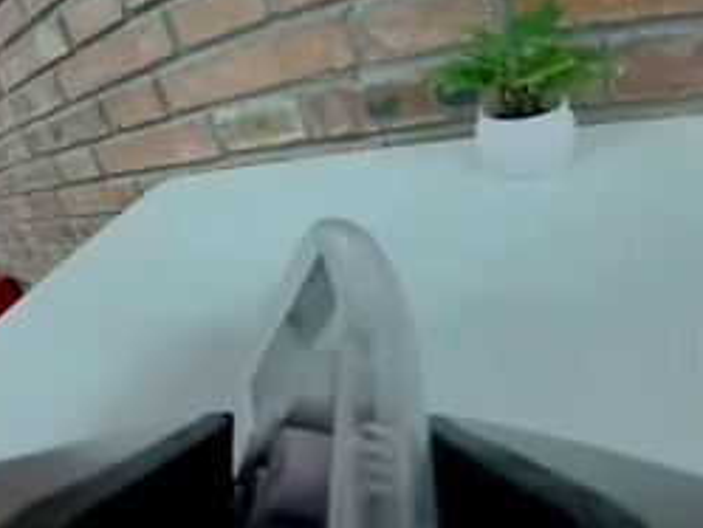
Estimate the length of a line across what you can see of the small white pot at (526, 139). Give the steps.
Physical size ≈ 5.9 cm
Opposite edges: (475, 147), (574, 137)
Apparent size = √((574 - 475)² + (147 - 137)²) = 100 px
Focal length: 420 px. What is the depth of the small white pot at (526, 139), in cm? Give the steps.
Depth = focal length × physical size / apparent size = 420 × 5.9 / 100 = 24.8 cm
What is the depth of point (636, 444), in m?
0.107
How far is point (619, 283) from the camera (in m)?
0.162
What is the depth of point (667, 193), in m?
0.195
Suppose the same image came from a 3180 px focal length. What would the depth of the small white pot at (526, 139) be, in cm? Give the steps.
Depth = focal length × physical size / apparent size = 3180 × 5.9 / 100 = 187.6 cm
